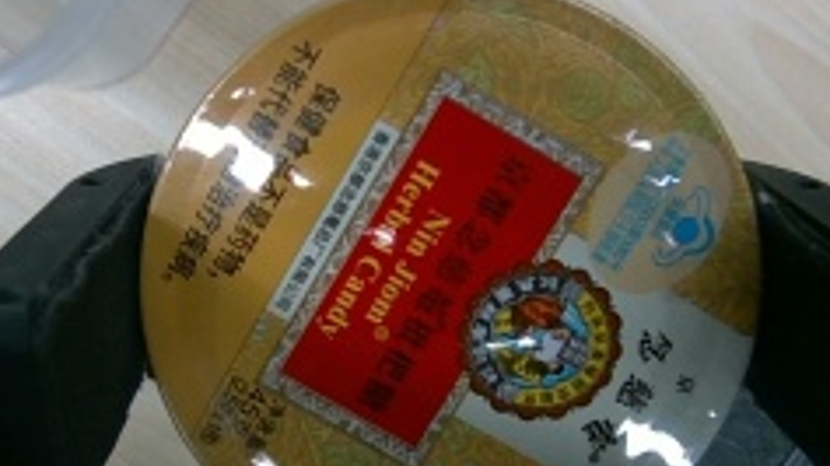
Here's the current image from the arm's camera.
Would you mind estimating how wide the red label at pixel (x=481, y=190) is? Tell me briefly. Somewhere near 1.2 centimetres.
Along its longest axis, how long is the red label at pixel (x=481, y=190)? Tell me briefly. Around 3.1 centimetres, longest side.
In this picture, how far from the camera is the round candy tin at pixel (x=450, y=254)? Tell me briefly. Depth: 7.2 centimetres.
